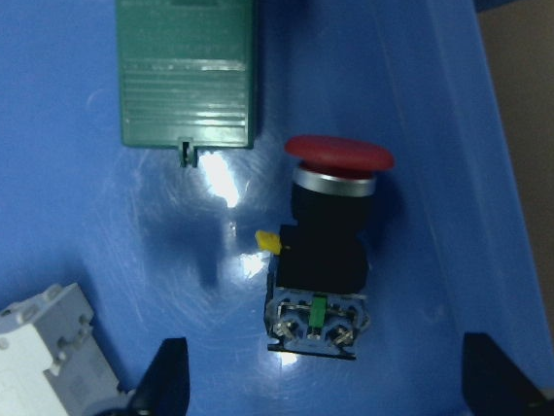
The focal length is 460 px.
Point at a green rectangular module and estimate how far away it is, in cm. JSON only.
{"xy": [185, 3], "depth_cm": 12.8}
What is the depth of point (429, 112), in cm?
15.6
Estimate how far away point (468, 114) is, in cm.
14.7
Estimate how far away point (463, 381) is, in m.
0.137
